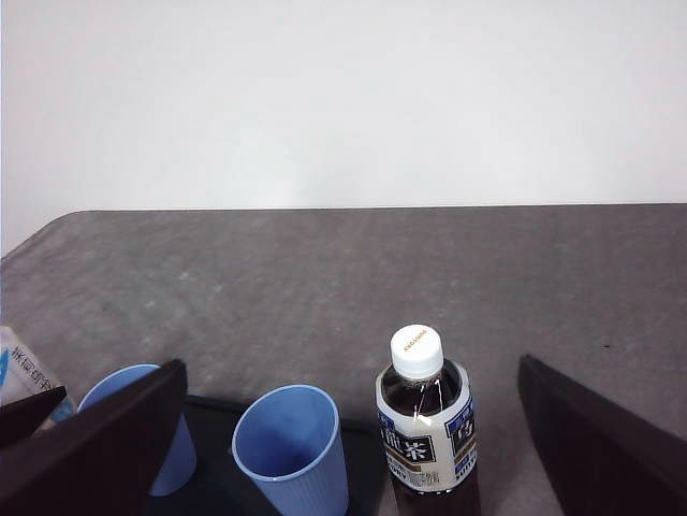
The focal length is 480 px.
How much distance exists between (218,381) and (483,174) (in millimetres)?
481

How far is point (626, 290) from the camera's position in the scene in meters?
0.569

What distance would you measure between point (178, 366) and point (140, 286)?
0.688 m

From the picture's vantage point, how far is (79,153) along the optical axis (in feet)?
3.004

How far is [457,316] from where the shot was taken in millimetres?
583

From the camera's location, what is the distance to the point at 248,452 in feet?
1.239

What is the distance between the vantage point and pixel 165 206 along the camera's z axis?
3.084 feet

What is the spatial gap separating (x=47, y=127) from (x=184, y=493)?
757 mm

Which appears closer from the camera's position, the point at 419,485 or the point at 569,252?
the point at 419,485

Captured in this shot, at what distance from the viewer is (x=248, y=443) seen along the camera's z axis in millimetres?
382

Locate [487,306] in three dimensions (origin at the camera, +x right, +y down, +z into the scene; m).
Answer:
(0.165, 0.061, 0.587)

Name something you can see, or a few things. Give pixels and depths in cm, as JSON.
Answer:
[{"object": "dark oolong tea bottle", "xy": [426, 425], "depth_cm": 28.7}, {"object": "cups", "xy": [293, 443], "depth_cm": 42.4}]

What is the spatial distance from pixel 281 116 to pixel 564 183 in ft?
1.452

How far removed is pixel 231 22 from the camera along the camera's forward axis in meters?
0.702

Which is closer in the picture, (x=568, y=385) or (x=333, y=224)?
(x=568, y=385)

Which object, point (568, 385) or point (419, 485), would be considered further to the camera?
point (419, 485)

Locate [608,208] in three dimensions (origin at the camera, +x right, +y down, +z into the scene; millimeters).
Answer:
(371, -70, 705)

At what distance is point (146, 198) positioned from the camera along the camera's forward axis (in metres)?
0.939
